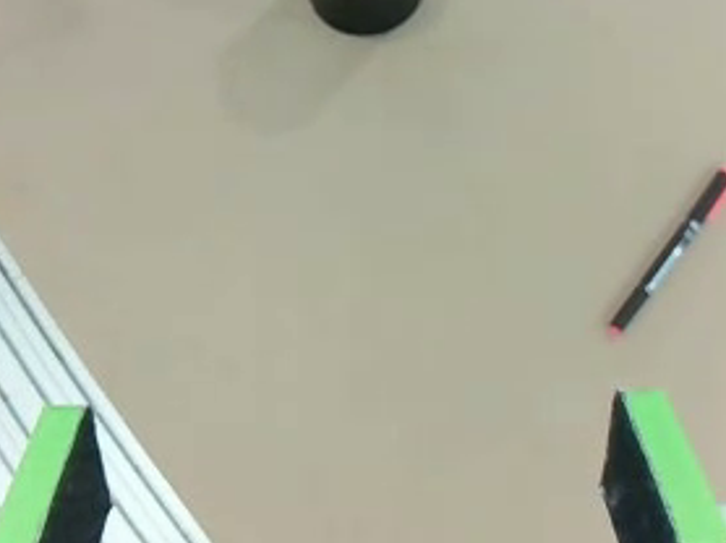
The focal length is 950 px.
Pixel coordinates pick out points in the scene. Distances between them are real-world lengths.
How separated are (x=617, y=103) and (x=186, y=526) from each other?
452 mm

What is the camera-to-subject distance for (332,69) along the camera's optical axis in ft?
2.094

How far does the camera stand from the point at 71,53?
66.2 centimetres

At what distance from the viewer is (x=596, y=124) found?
2.008 feet

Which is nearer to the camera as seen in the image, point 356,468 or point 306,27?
point 356,468

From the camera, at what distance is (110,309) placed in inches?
24.49

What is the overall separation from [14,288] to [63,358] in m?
0.078

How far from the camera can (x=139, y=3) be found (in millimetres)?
663

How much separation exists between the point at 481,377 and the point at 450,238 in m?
0.091

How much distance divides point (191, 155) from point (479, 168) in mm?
195

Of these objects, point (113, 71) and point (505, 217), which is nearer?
point (505, 217)

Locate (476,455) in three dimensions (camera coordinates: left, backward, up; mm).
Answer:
(-70, -582, -115)

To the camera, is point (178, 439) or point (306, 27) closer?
point (178, 439)

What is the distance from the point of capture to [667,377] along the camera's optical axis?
57.8 cm

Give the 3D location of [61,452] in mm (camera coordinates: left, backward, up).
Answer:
(41, -125, -26)

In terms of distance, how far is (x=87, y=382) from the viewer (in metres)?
0.755

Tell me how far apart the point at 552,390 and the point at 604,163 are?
152mm

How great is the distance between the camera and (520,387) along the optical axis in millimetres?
587

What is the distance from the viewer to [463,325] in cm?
59.8

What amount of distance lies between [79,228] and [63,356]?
17.0 cm

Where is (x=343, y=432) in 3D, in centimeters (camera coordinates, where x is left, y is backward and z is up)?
(1.2, -59.3, -10.2)
